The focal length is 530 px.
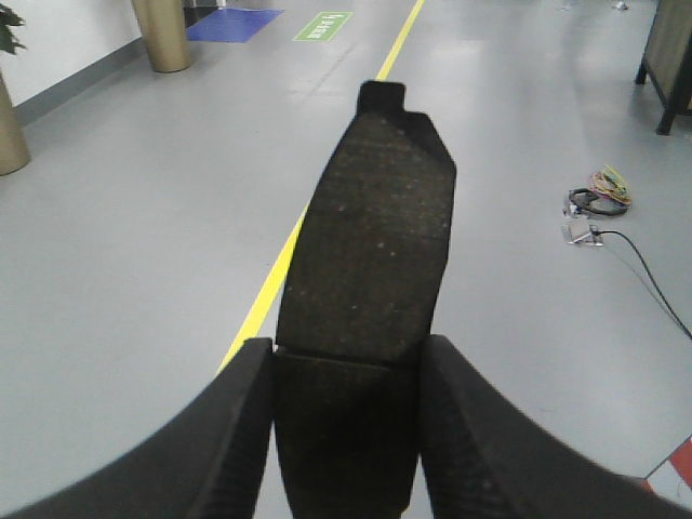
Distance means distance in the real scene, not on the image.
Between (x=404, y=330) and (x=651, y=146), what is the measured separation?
2607mm

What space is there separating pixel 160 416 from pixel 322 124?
1698 millimetres

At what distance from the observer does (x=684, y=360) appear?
140.5 centimetres

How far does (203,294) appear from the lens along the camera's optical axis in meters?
1.677

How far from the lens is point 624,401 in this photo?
51.74 inches

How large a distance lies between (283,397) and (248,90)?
3.131 metres

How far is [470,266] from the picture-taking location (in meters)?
1.740

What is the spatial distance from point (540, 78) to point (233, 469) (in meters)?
3.282

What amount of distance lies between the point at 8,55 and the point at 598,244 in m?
2.816

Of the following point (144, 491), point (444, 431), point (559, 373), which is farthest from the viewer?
point (559, 373)

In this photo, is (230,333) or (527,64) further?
(527,64)

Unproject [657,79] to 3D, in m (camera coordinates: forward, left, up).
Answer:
(2.569, -1.494, 0.777)

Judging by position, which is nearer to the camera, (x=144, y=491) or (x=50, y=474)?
(x=144, y=491)

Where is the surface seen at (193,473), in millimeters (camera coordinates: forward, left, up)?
(72, 20, -31)

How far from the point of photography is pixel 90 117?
9.396 feet

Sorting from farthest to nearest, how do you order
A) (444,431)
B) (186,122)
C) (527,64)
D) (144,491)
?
1. (527,64)
2. (186,122)
3. (444,431)
4. (144,491)

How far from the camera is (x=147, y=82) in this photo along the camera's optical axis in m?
3.249

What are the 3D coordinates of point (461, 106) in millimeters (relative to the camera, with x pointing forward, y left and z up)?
(2754, -597, 698)

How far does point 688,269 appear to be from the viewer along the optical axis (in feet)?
5.532

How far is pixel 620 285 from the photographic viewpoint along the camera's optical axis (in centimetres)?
164.2

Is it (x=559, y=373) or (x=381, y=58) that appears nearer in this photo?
(x=559, y=373)

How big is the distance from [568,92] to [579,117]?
31.0 centimetres

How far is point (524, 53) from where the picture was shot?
3354 mm
